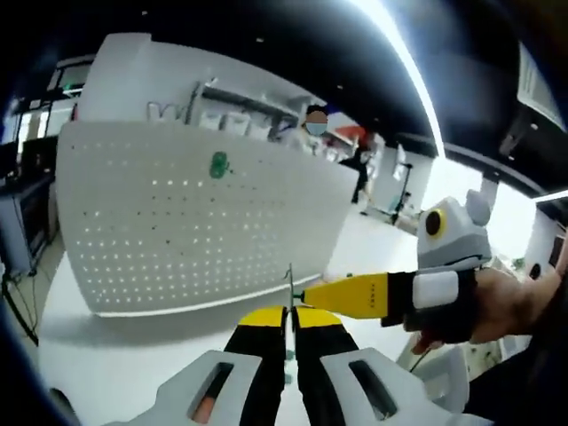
Of the point at x=320, y=351 and the point at x=406, y=270, the camera is farther from the point at x=406, y=270.
The estimated depth of the point at x=375, y=143 from the camera is 425.8 cm.
Of the two, the point at x=229, y=233 and the point at x=279, y=128, the one nearest the camera is the point at x=229, y=233.
Measured point to point, the point at x=229, y=233 and the point at x=195, y=218 are 7.7 cm apart.
The point at x=195, y=218 has a depth from the camera of 29.7 cm.
The distance of the point at x=320, y=351 from the point at x=375, y=143 is about 517.5 cm.
The direct distance between the point at x=406, y=270 and the point at x=310, y=273 works out to 59.6 cm.
From the lens, the point at x=310, y=273 is about 58.8 cm away.
